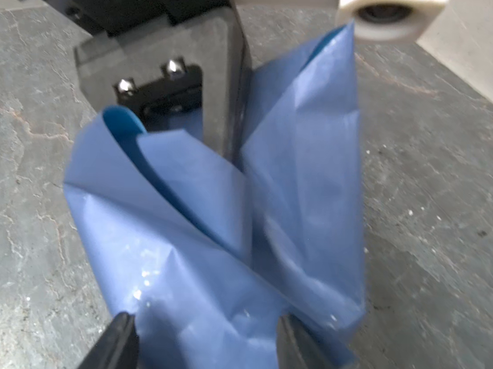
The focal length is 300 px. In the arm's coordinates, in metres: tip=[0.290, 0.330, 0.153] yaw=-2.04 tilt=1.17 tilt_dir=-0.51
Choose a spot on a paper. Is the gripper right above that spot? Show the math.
Paper: at (213, 258)
Spot straight below the gripper: (210, 326)
Error right in the picture ≈ -0.001 m
Error up in the picture ≈ 0.013 m
Picture right, in the arm's axes = (cos(yaw), sin(yaw)) = (cos(-2.04), sin(-2.04)) = (-0.452, -0.892)
Picture up, in the arm's axes = (-sin(yaw), cos(yaw)) = (0.892, -0.452)
Move = error right × picture right + error up × picture up = -0.001 × (-0.452, -0.892) + 0.013 × (0.892, -0.452) = (0.012, -0.005) m
Goal = tip + move = (0.290, 0.330) + (0.012, -0.005) = (0.302, 0.325) m
Distance to move = √(0.012² + (-0.005)²) = 0.013 m
Lined up (within 0.02 m)? 0.013 < 0.02, so yes
